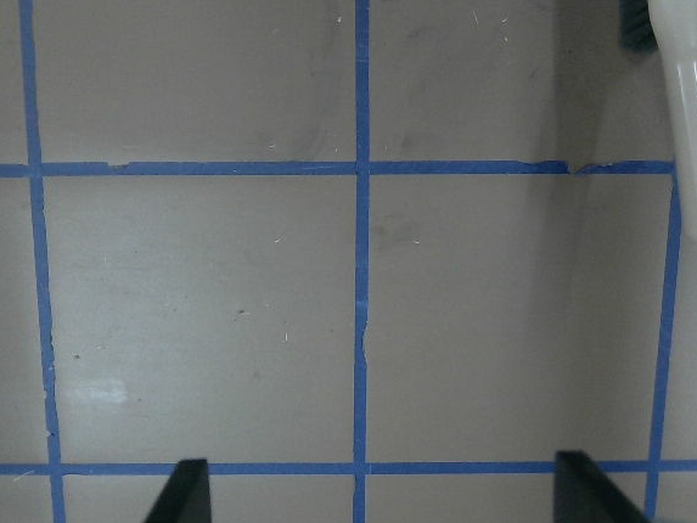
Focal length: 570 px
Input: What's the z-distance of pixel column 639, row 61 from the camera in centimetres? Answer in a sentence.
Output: Its depth is about 41.6 cm.
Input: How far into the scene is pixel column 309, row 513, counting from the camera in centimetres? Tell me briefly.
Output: 45.8 cm or so.
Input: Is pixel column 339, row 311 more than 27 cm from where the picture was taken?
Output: yes
